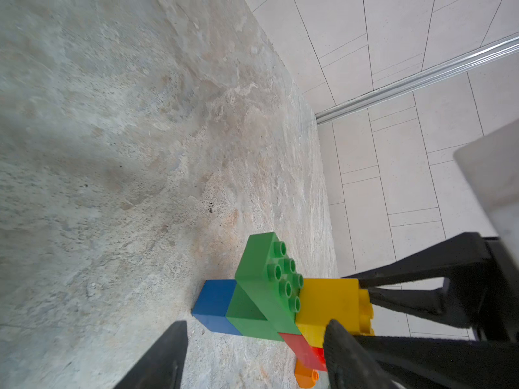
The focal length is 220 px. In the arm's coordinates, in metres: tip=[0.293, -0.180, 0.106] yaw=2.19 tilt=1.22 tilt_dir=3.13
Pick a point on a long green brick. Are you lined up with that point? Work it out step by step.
Long green brick: pixel (268, 269)
Where the gripper would land, going straight down: (132, 319)
Gap right in the picture ≈ 0.014 m
Gap up in the picture ≈ 0.025 m
Picture right, in the arm's axes = (cos(yaw), sin(yaw)) = (cos(2.19), sin(2.19)) = (-0.580, 0.814)
Picture up, in the arm's axes = (-sin(yaw), cos(yaw)) = (-0.814, -0.580)
Move = gap right × picture right + gap up × picture up = 0.014 × (-0.580, 0.814) + 0.025 × (-0.814, -0.580) = (-0.028, -0.003) m
New position = tip + move = (0.293, -0.180) + (-0.028, -0.003) = (0.265, -0.183) m
Distance to move = √((-0.028)² + (-0.003)²) = 0.028 m
Lined up (within 0.02 m)? 0.028 ≥ 0.02, so no
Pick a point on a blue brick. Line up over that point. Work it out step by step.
Blue brick: pixel (216, 303)
Where the gripper would land, going straight down: (132, 319)
Gap right in the picture ≈ 0.053 m
Gap up in the picture ≈ 0.009 m
Picture right, in the arm's axes = (cos(yaw), sin(yaw)) = (cos(2.19), sin(2.19)) = (-0.580, 0.814)
Picture up, in the arm's axes = (-sin(yaw), cos(yaw)) = (-0.814, -0.580)
Move = gap right × picture right + gap up × picture up = 0.053 × (-0.580, 0.814) + 0.009 × (-0.814, -0.580) = (-0.038, 0.038) m
New position = tip + move = (0.293, -0.180) + (-0.038, 0.038) = (0.255, -0.142) m
Distance to move = √((-0.038)² + 0.038²) = 0.054 m
Lined up before moving (within 0.02 m)? 0.054 ≥ 0.02, so no
